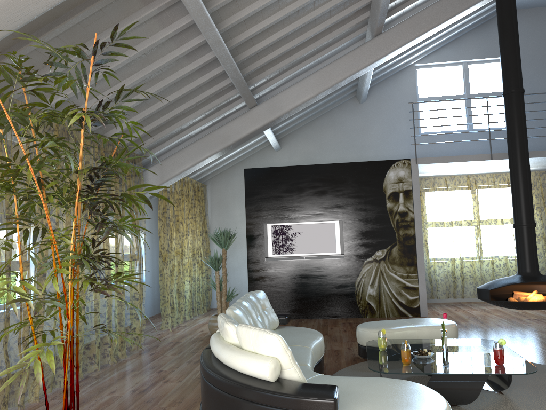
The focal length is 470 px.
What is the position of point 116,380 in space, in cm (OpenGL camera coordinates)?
(-154, -172, -465)

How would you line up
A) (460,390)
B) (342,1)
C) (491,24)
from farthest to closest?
(491,24), (342,1), (460,390)

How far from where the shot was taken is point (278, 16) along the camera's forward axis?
16.8 feet

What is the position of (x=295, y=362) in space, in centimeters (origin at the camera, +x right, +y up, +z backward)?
(13, -89, -268)

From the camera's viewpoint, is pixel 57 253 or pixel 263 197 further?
pixel 263 197

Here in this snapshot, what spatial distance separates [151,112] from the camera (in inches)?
224

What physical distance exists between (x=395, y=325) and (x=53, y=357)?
3.65 meters

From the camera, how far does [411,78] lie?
9.68 metres

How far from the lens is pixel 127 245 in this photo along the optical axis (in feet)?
35.0

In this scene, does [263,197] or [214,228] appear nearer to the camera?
[263,197]

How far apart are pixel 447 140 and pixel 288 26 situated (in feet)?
17.1

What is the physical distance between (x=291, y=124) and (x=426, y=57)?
3133 mm

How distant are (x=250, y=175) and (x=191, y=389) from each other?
4.55m

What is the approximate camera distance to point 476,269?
13910 mm

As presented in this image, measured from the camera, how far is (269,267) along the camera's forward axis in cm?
807

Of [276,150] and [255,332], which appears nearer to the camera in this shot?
[255,332]

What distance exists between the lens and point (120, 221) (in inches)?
105

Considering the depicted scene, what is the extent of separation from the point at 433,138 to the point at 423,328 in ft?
18.1

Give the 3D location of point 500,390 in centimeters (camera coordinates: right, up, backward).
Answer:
(181, -147, -375)

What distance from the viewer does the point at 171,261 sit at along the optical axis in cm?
1602

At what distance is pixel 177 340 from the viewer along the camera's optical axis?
6510 millimetres

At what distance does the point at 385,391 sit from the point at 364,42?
16.7 feet

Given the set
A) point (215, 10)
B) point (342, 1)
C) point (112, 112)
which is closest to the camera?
point (112, 112)
